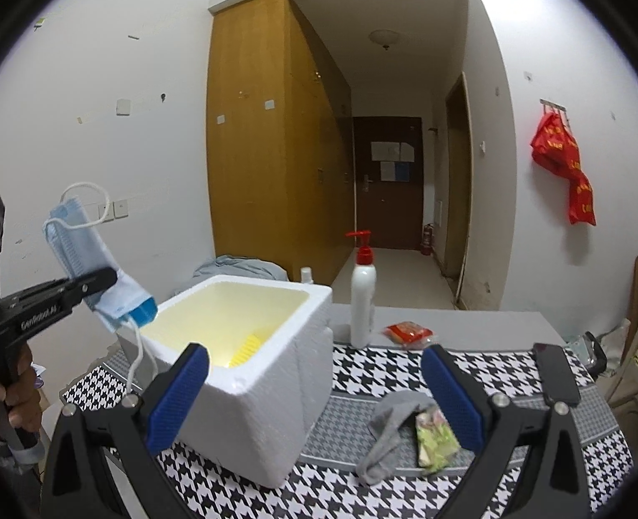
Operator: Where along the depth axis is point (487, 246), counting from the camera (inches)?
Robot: Looks like 56.9 inches.
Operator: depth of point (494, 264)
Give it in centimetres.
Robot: Approximately 131.5 centimetres.
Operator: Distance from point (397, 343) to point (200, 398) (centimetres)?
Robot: About 36.9 centimetres, straight-line.
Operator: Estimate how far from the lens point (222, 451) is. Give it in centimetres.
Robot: 17.7 centimetres from the camera.
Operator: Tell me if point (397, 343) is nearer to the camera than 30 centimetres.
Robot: no
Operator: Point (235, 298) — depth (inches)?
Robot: Depth: 12.7 inches.
